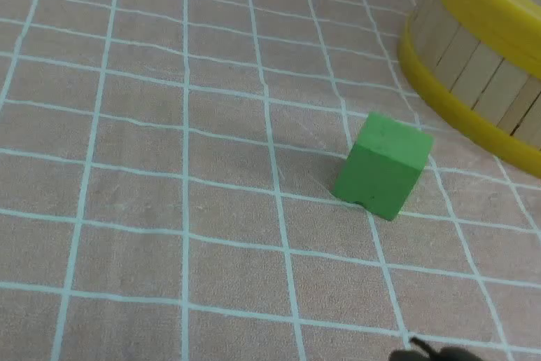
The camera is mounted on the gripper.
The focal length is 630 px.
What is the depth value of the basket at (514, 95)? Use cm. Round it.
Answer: About 37 centimetres
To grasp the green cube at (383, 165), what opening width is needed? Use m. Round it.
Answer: About 0.04 metres
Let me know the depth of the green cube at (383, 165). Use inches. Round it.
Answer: About 12 inches
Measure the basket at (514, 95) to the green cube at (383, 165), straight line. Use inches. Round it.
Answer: About 5 inches
